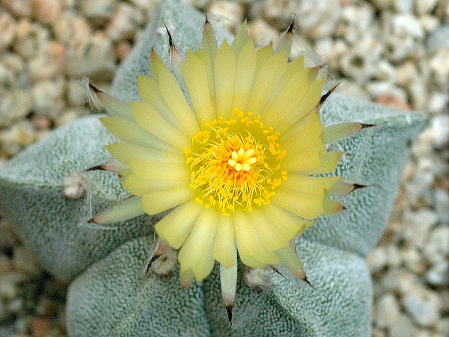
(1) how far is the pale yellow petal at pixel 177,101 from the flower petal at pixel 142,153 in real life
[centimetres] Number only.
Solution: 1.1
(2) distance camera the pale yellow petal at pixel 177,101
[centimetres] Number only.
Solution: 14.1
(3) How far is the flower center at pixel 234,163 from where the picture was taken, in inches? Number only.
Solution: 5.7
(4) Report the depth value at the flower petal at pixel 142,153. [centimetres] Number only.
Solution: 13.7
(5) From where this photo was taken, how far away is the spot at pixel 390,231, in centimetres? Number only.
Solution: 21.3
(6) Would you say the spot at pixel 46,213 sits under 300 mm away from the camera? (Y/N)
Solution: Y
